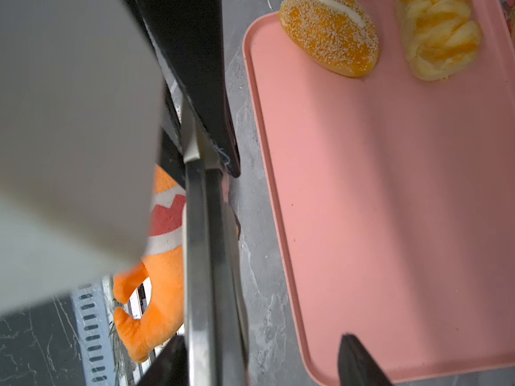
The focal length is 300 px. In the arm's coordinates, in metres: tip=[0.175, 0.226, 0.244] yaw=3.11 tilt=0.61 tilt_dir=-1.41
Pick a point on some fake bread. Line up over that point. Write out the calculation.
Fake bread: pixel (329, 31)
Where the gripper would land: (258, 350)
Offset right in the picture ≈ 0.046 m
Offset up in the picture ≈ 0.205 m
Picture right, in the arm's axes = (cos(yaw), sin(yaw)) = (cos(3.11), sin(3.11)) = (-1.000, 0.032)
Picture up, in the arm's axes = (-sin(yaw), cos(yaw)) = (-0.032, -1.000)
Move = offset right × picture right + offset up × picture up = 0.046 × (-1.000, 0.032) + 0.205 × (-0.032, -1.000) = (-0.053, -0.204) m
New position = tip + move = (0.175, 0.226) + (-0.053, -0.204) = (0.122, 0.022) m
Length of the move = √((-0.053)² + (-0.204)²) = 0.211 m
Already lined up (within 0.02 m)? 0.211 ≥ 0.02, so no
